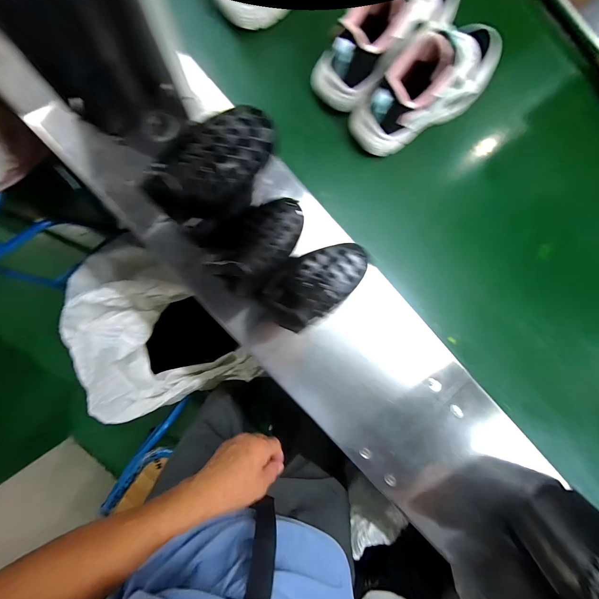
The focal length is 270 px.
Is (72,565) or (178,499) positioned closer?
(72,565)

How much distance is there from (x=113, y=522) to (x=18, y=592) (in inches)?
2.64

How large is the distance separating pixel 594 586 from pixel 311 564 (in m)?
0.353

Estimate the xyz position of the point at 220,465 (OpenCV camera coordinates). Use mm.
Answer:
(-99, 208, 343)

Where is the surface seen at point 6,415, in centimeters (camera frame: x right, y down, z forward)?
(-122.7, 48.5, 114.0)

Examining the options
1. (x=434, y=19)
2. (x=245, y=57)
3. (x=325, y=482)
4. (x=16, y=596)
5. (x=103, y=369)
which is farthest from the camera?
(x=103, y=369)

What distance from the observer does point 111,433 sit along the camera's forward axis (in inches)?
47.38

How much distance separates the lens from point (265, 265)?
0.287 m

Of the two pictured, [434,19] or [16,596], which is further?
[434,19]

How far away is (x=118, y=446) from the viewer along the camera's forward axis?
121.2cm

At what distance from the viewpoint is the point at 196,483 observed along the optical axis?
12.56 inches

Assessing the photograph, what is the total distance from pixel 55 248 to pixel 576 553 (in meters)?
1.699

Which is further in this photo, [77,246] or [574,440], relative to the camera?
[77,246]

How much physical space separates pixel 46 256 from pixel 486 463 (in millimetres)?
1565

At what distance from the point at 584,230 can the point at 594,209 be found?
0.043m

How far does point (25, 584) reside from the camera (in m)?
0.219

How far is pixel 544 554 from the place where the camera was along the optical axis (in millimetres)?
433

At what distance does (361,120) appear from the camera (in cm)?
43.0

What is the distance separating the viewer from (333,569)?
0.410m

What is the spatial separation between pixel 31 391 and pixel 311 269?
155.6 cm

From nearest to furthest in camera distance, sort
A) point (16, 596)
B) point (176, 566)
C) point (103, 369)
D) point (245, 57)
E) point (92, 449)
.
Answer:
1. point (16, 596)
2. point (176, 566)
3. point (245, 57)
4. point (103, 369)
5. point (92, 449)

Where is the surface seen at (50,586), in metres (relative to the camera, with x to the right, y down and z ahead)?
(-0.204, 0.235, 0.224)

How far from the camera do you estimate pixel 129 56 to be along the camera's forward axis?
35.2cm
